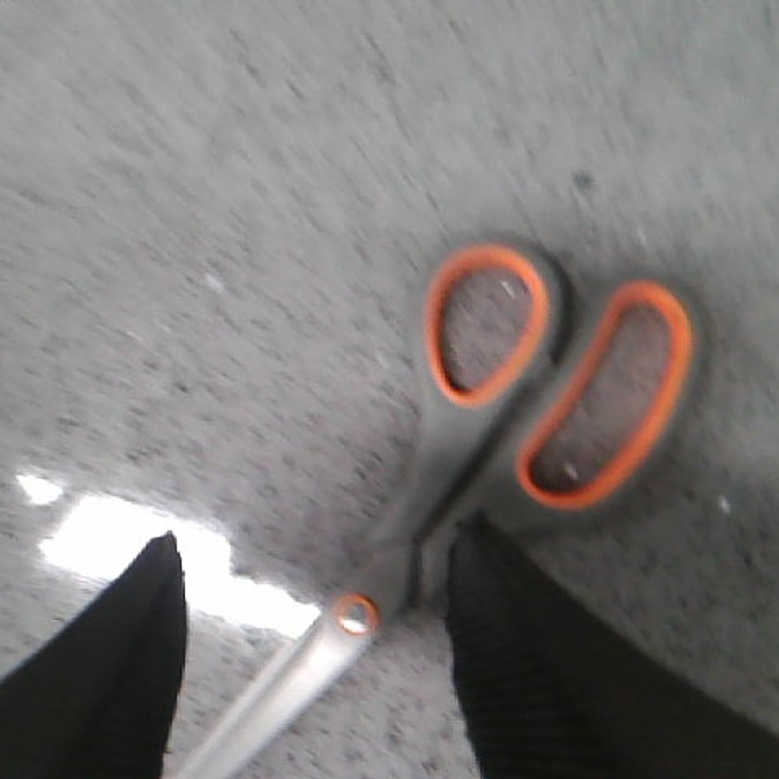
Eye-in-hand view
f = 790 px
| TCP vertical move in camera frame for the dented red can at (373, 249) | Not in view |
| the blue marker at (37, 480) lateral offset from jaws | Not found |
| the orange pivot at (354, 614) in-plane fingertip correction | Right 0.8 cm and down 6.2 cm |
